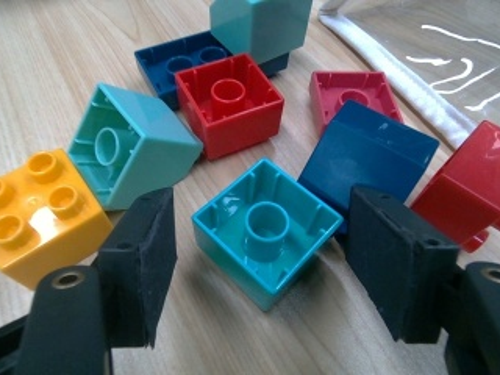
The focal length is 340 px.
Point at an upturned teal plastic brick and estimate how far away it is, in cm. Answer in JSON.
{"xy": [266, 228], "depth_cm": 10.8}
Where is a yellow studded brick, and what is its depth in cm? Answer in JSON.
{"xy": [32, 214], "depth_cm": 10.1}
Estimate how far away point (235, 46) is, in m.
0.146
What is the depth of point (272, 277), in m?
0.102
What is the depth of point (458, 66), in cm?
17.2
